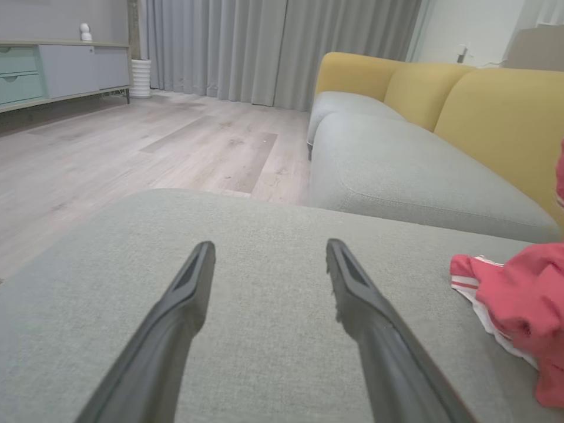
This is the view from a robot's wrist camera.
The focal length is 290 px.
how much behind pixel (203, 172) is pixel (432, 19)
(in m) Answer in a sentence.
Answer:
In this image, pixel (432, 19) is behind pixel (203, 172) by roughly 1.23 m.
how far is the sofa near (421, 175) from the floor near (69, 159) in real life
(in m) Answer in a sentence.
Answer:
The vector from the floor near (69, 159) to the sofa near (421, 175) has a length of 1.60 m.
In the actual world, pixel (402, 279) is how far from pixel (432, 19), in m? Answer in a sentence.
Answer:
The vector from pixel (402, 279) to pixel (432, 19) has a length of 3.29 m.
